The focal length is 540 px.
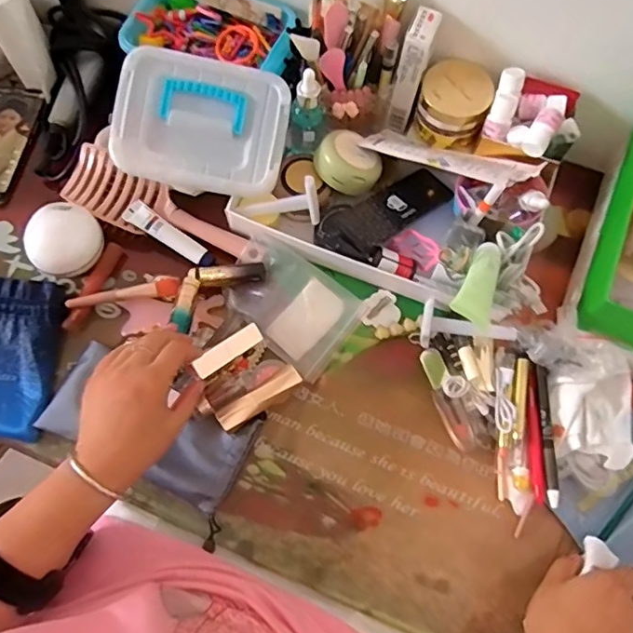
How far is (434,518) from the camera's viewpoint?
19.48 inches

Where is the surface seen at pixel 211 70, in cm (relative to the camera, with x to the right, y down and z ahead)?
(-10.5, -24.6, 54.2)

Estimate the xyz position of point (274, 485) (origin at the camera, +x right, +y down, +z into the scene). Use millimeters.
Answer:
(-40, 159, 507)

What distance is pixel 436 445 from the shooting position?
0.521 metres

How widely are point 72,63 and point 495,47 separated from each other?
45.1 centimetres

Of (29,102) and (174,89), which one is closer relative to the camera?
(174,89)

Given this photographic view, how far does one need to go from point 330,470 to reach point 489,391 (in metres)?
0.168

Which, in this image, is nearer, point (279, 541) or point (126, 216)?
point (279, 541)

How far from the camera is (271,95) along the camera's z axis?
54.8cm

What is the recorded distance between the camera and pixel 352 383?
0.539m

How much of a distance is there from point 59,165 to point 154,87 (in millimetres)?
156

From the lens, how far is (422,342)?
0.537 m

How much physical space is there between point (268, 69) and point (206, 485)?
1.367ft

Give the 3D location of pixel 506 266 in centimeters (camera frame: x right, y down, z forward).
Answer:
(17.1, -4.4, 49.2)

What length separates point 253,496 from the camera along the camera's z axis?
50.8cm

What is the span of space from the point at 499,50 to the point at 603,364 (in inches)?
13.12

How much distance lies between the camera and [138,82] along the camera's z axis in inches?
20.95

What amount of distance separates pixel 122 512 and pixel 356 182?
15.48 inches

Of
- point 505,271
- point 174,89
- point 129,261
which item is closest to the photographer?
point 505,271

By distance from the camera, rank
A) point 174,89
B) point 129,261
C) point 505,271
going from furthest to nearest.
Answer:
point 129,261 → point 174,89 → point 505,271

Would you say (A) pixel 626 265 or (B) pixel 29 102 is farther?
(B) pixel 29 102

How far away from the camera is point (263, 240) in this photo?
0.560 meters

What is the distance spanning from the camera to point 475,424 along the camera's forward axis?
1.698 ft
